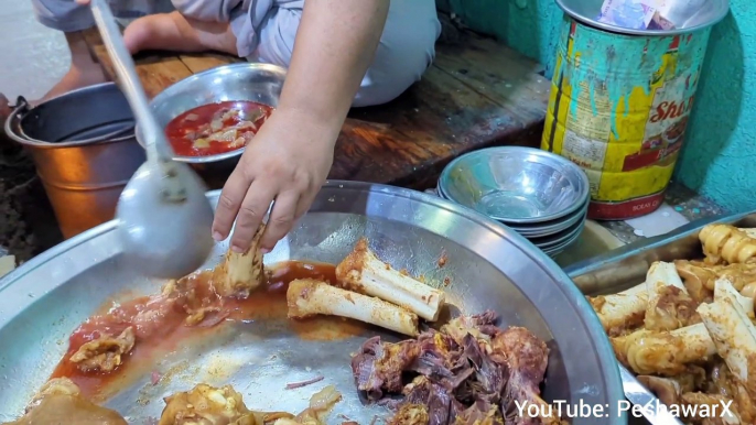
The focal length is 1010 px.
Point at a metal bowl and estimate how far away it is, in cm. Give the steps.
Pixel: (516, 184)
Edge pixels: (440, 177), (587, 191)
Span in the image = sqrt((587 - 440)^2 + (191 - 177)^2) = 148 px
Actual span: about 21.1 cm
Depth = focal length * actual span / span in the image = 1010 * 21.1 / 148 = 144.0 cm
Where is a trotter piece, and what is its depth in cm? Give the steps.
Pixel: (346, 306)
Edge pixels: (287, 292), (417, 323)
Span in the image = sqrt((417 - 287)^2 + (323 - 292)^2) = 134 px
Actual span: about 15.6 cm
Depth = focal length * actual span / span in the image = 1010 * 15.6 / 134 = 117.6 cm
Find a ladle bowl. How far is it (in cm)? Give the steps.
Pixel: (164, 225)
Edge pixels: (143, 164), (182, 275)
Span in the image = sqrt((182 - 143)^2 + (275 - 164)^2) = 118 px
Actual span: about 13.4 cm
Depth = focal length * actual span / span in the image = 1010 * 13.4 / 118 = 114.7 cm
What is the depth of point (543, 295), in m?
1.122
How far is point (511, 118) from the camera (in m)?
1.593
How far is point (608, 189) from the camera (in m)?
1.453
